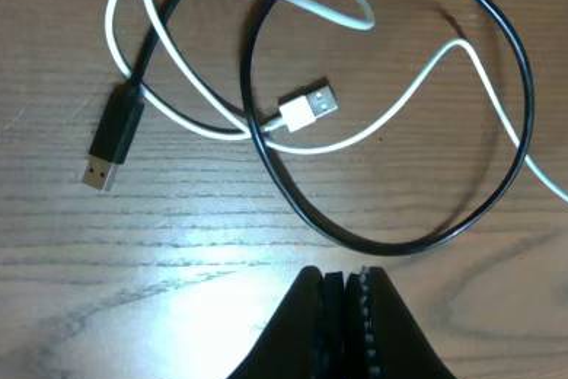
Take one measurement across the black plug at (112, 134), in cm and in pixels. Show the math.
Real size ~ 1.5 cm
Opposite edges: (98, 129), (132, 141)
Apparent size = sqrt((132 - 98)**2 + (141 - 129)**2) = 36 px
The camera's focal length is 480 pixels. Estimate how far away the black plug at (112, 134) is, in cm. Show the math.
Distance from the camera = focal length * real size / apparent size = 480 * 1.5 / 36 = 20.0 cm
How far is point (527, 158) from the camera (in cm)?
27.2
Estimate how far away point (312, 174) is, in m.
0.236
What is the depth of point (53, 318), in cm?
21.3
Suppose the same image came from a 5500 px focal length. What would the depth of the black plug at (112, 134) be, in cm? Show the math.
Distance from the camera = focal length * real size / apparent size = 5500 * 1.5 / 36 = 229.2 cm
